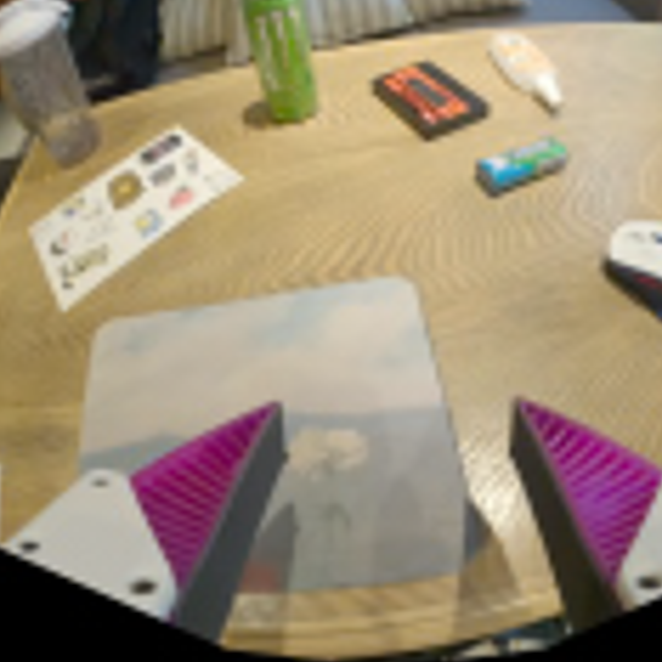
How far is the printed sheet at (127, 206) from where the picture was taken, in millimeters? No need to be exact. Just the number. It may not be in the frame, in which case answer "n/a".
458
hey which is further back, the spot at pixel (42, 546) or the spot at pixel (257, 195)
spot at pixel (257, 195)
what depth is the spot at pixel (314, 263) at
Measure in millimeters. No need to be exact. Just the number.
382
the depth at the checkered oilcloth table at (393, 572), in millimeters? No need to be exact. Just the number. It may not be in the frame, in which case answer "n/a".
n/a
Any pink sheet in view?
no
